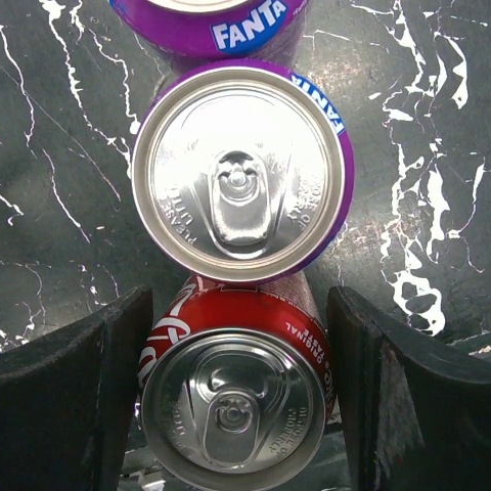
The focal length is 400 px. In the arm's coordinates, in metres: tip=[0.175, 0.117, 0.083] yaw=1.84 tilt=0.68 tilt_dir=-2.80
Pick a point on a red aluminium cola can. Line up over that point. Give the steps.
Red aluminium cola can: pixel (235, 370)
Spot straight below the gripper: (242, 294)
Offset right in the image ≈ 0.002 m
Offset up in the image ≈ -0.009 m
Image right, in the arm's axes = (cos(yaw), sin(yaw)) = (cos(1.84), sin(1.84)) = (-0.266, 0.964)
Image up, in the arm's axes = (-sin(yaw), cos(yaw)) = (-0.964, -0.266)
Move = offset right × image right + offset up × image up = 0.002 × (-0.266, 0.964) + (-0.009) × (-0.964, -0.266) = (0.008, 0.004) m
Goal = tip + move = (0.175, 0.117) + (0.008, 0.004) = (0.183, 0.121) m
Length of the move = √(0.008² + 0.004²) = 0.009 m
Lined up to begin with (within 0.02 m)? 0.009 < 0.02, so yes
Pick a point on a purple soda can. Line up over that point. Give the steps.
Purple soda can: pixel (241, 171)
Spot straight below the gripper: (242, 294)
Offset right in the image ≈ 0.003 m
Offset up in the image ≈ 0.046 m
Image right, in the arm's axes = (cos(yaw), sin(yaw)) = (cos(1.84), sin(1.84)) = (-0.266, 0.964)
Image up, in the arm's axes = (-sin(yaw), cos(yaw)) = (-0.964, -0.266)
Move = offset right × image right + offset up × image up = 0.003 × (-0.266, 0.964) + 0.046 × (-0.964, -0.266) = (-0.045, -0.009) m
Goal = tip + move = (0.175, 0.117) + (-0.045, -0.009) = (0.130, 0.108) m
Length of the move = √((-0.045)² + (-0.009)²) = 0.046 m
Lined up to begin with (within 0.02 m)? 0.046 ≥ 0.02, so no
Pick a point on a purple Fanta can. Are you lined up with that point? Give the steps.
Purple Fanta can: pixel (194, 33)
Spot straight below the gripper: (242, 294)
Offset right in the image ≈ -0.010 m
Offset up in the image ≈ 0.081 m
Image right, in the arm's axes = (cos(yaw), sin(yaw)) = (cos(1.84), sin(1.84)) = (-0.266, 0.964)
Image up, in the arm's axes = (-sin(yaw), cos(yaw)) = (-0.964, -0.266)
Move = offset right × image right + offset up × image up = -0.010 × (-0.266, 0.964) + 0.081 × (-0.964, -0.266) = (-0.075, -0.031) m
Goal = tip + move = (0.175, 0.117) + (-0.075, -0.031) = (0.100, 0.086) m
Length of the move = √((-0.075)² + (-0.031)²) = 0.081 m
Lined up (within 0.02 m)? 0.081 ≥ 0.02, so no
